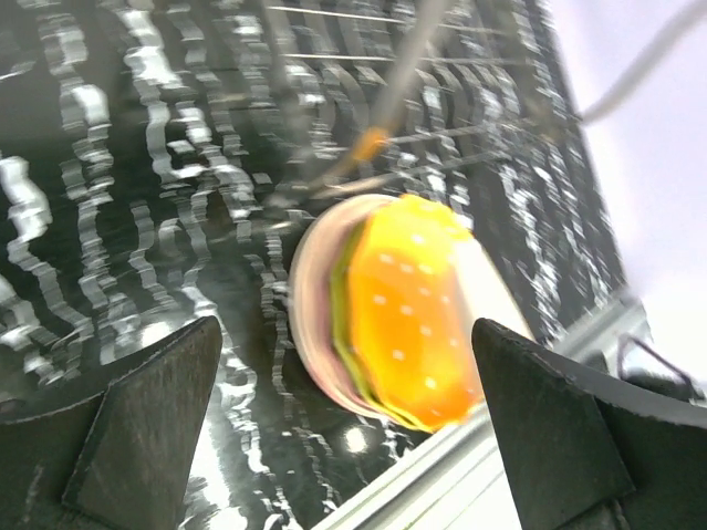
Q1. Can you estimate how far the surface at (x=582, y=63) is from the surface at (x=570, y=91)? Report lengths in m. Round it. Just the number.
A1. 0.05

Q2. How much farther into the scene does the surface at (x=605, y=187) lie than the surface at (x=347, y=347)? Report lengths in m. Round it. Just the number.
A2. 0.46

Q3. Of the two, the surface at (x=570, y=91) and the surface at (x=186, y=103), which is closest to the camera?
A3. surface at (x=186, y=103)

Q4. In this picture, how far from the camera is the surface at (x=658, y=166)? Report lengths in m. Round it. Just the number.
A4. 0.71

